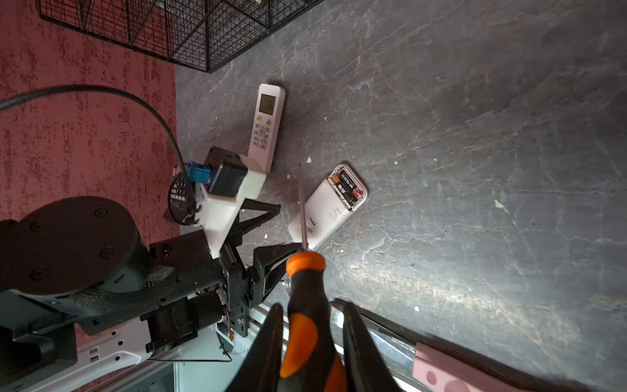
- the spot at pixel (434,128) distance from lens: 21.7 cm
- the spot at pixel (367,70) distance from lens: 26.0 cm
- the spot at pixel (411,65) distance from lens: 22.9 cm
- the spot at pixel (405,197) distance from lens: 23.8 cm
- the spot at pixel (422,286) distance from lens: 23.0 cm
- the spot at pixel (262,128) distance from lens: 36.3 cm
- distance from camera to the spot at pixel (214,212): 20.2 cm
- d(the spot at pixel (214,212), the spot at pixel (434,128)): 22.4 cm
